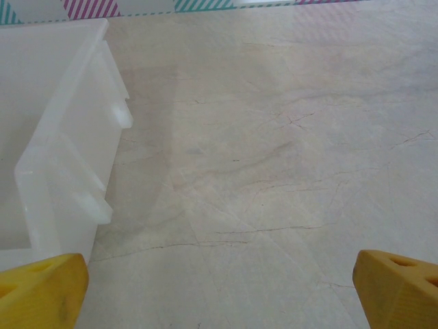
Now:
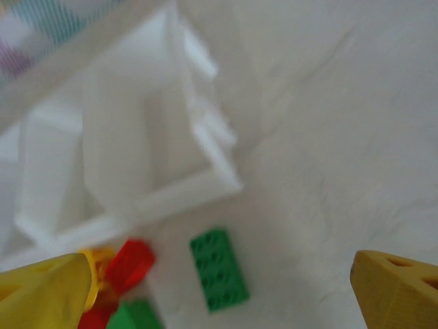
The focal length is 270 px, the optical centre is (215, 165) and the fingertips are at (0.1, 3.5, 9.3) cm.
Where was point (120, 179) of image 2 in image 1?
out of view
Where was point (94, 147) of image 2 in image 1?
out of view
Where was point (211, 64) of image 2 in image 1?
[126, 113]
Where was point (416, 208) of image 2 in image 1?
out of view
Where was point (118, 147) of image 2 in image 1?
out of view
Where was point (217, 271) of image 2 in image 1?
out of view
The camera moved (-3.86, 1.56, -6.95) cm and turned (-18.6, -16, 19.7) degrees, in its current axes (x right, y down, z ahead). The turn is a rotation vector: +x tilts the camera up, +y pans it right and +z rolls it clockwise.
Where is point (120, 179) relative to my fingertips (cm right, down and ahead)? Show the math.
Same point in image 1: out of view, so can't triangulate
Depth by eye ≈ 26.1 cm
Right of the camera = (x − centre x) × depth / focal length = (120 − 215) × 26.1 / 270 = -9.2 cm
Down from the camera = (y − centre y) × depth / focal length = (179 − 165) × 26.1 / 270 = 1.4 cm
From the fingertips = (right, down, depth) − fingertips = (-9.2, 1.4, 26.1) − (0.1, 3.5, 9.3) = (-9.3, -2.1, 16.8) cm
Between the fingers? no
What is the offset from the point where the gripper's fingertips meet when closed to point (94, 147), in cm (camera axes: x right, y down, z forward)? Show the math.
Same point in image 1: out of view, so can't triangulate
Depth by eye ≈ 25.0 cm
Right of the camera = (x − centre x) × depth / focal length = (94 − 215) × 25.0 / 270 = -11.2 cm
Down from the camera = (y − centre y) × depth / focal length = (147 − 165) × 25.0 / 270 = -1.7 cm
From the fingertips = (right, down, depth) − fingertips = (-11.2, -1.7, 25.0) − (0.1, 3.5, 9.3) = (-11.3, -5.2, 15.7) cm
Between the fingers? no
